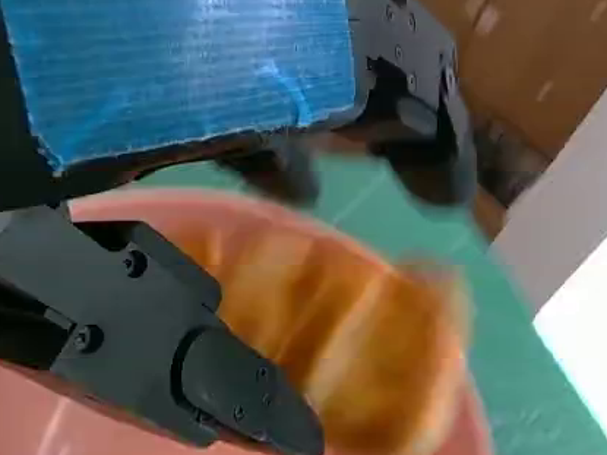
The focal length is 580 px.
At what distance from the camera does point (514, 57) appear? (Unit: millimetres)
1663 millimetres.
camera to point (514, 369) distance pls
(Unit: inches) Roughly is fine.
It's roughly 15 inches from the lens.
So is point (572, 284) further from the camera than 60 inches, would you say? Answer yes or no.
No
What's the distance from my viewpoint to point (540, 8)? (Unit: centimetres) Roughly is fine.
The camera is 157 centimetres from point (540, 8).
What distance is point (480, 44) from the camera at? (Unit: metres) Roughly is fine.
Approximately 1.72 metres.
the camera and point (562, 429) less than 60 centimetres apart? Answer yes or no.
Yes
